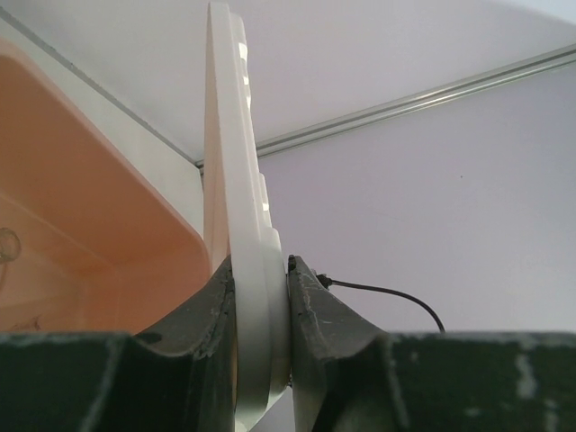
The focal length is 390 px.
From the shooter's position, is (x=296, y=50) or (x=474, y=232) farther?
(x=474, y=232)

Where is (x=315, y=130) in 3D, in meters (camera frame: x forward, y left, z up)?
(0.897, -0.062, 0.196)

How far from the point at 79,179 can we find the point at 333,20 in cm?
45.3

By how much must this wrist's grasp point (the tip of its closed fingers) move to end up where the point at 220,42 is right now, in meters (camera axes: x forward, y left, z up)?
(0.019, 0.021, 0.094)

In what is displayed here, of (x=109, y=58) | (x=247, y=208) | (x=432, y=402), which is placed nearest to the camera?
(x=432, y=402)

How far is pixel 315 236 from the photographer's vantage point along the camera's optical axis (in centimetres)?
86.9

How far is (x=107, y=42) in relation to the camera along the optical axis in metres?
0.51

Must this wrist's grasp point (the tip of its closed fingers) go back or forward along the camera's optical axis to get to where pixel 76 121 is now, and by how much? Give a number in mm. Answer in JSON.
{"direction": "forward", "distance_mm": 110}

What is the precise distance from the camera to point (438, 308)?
2.599ft

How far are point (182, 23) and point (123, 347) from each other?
56.4 cm

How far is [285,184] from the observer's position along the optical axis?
90.7 cm

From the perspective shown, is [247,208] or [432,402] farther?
[247,208]

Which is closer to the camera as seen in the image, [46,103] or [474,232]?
[46,103]

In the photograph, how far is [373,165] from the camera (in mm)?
876

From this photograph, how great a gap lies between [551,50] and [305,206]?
0.60m

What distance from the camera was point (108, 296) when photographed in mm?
418

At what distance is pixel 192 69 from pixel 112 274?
35.2 centimetres

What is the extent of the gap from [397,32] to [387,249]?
0.42 meters

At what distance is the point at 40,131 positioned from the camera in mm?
260

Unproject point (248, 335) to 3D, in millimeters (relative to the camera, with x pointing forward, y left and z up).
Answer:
(75, 8, -23)

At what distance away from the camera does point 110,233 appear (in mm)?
371

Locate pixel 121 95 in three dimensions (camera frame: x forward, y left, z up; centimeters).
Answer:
(62.0, 27.5, 19.7)

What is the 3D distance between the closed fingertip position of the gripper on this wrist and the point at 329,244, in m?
0.72

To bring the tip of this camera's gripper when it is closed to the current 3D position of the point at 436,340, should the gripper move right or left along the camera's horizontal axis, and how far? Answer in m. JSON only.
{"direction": "right", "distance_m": 0.022}

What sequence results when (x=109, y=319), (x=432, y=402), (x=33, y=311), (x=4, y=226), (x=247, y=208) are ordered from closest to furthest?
(x=432, y=402) < (x=247, y=208) < (x=4, y=226) < (x=33, y=311) < (x=109, y=319)

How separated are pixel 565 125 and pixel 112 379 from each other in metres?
1.00

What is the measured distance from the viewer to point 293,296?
100 millimetres
